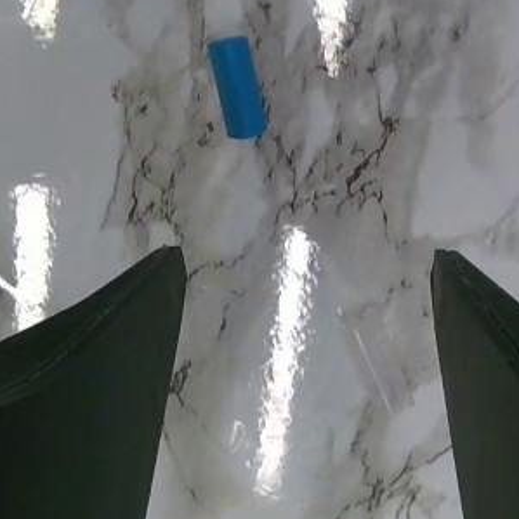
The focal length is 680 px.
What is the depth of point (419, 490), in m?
0.269
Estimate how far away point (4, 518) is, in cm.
7.0
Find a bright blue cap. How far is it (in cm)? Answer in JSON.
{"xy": [233, 63], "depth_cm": 20.6}
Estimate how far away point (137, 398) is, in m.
0.115
